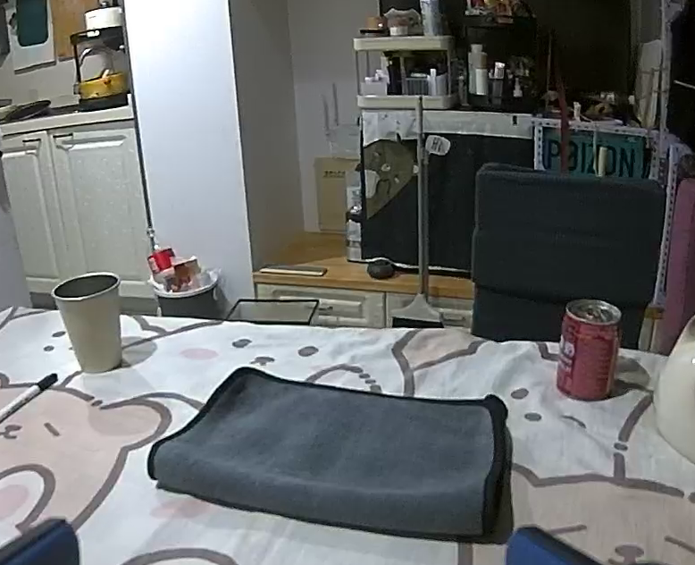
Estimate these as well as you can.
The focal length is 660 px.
The camera is separated from the surface at column 621, row 1 by 2.15 metres.
The real-world distance between the surface at column 621, row 1 and the surface at column 395, row 222 is approximately 1.21 metres.
From the lens, the surface at column 337, row 477 is about 0.53 metres away.
Judging by eye, the surface at column 395, row 222 is 2.36 metres from the camera.
As the crow flies, the surface at column 337, row 477 to the surface at column 314, row 162 is 2.42 metres.
From the viewpoint of this photo, the surface at column 23, row 464 is 0.57 metres away.
The estimated depth of the surface at column 314, row 162 from the camera is 2.85 metres.
